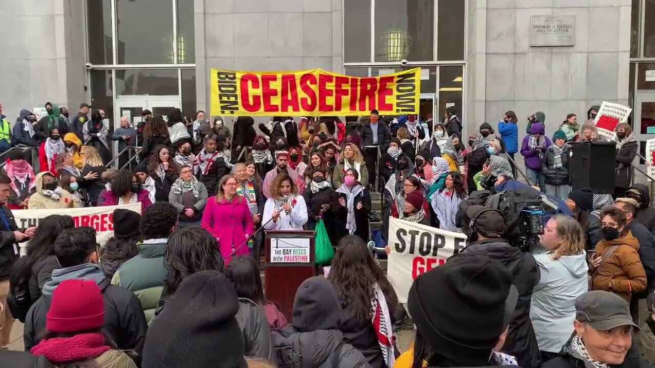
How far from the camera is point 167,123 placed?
1588 cm

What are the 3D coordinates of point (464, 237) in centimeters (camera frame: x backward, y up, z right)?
(-673, -63, 161)

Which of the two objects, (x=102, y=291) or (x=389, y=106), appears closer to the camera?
(x=102, y=291)

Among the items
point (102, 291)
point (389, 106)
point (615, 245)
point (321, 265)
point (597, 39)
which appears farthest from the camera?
point (597, 39)

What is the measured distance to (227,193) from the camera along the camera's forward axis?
7.98m

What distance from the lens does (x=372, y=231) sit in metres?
10.9

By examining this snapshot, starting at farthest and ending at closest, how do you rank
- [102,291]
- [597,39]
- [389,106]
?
[597,39] > [389,106] > [102,291]

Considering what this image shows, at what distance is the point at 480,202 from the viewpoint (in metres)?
7.47

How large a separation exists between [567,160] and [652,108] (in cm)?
849

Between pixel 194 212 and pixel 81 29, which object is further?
pixel 81 29

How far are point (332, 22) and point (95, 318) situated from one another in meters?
16.3

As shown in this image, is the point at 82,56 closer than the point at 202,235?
No

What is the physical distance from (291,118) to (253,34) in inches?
151

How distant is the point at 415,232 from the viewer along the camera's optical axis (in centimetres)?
712

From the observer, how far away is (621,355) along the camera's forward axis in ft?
9.54

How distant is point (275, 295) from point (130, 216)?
285 centimetres

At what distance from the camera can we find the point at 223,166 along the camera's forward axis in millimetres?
11206

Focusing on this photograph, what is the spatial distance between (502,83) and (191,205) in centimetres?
1170

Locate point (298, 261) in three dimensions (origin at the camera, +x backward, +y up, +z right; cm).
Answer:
(-746, -100, -38)

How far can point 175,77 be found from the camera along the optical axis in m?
19.8

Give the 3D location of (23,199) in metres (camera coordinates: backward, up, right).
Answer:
(-10.23, -0.28, -5.41)

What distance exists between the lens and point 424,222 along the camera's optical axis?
8.63 m

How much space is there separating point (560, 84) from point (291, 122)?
27.0ft
